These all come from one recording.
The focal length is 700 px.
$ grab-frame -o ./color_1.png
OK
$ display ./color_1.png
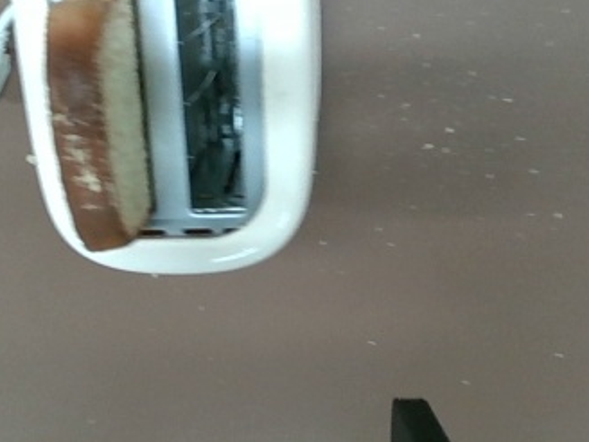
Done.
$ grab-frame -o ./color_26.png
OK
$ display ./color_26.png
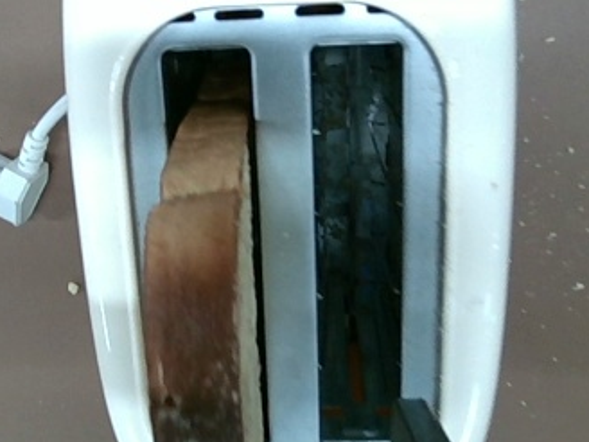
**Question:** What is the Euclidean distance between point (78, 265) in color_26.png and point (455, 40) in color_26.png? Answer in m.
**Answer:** 0.272 m

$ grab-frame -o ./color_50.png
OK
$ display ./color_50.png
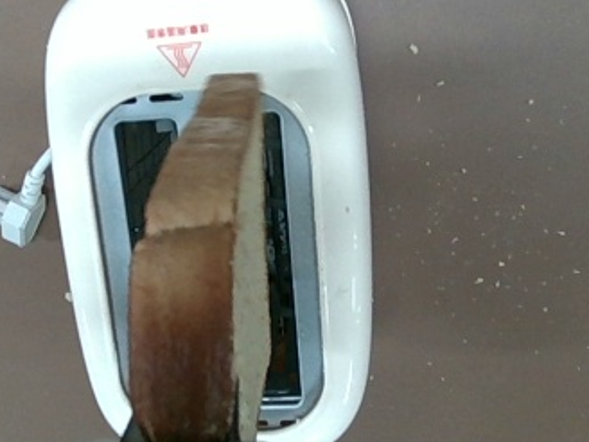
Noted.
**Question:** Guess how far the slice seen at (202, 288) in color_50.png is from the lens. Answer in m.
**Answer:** 0.128 m

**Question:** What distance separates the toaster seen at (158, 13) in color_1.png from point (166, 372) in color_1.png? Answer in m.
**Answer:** 0.329 m

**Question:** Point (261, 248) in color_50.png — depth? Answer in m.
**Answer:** 0.188 m

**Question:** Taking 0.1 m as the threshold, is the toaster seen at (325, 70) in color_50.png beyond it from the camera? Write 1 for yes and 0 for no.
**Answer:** 1

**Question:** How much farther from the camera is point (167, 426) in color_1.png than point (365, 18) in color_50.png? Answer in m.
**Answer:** 0.150 m

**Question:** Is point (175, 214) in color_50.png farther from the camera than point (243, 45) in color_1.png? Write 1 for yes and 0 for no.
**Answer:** 0

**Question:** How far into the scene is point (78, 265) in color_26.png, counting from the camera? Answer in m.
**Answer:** 0.387 m

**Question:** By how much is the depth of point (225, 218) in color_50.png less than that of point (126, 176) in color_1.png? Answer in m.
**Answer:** 0.123 m

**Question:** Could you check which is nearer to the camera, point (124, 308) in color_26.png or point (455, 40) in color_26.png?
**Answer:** point (455, 40) in color_26.png

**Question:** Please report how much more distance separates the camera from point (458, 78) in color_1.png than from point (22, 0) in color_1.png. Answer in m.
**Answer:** 0.173 m

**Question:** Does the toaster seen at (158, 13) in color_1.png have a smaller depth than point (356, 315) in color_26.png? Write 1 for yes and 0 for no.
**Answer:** 0

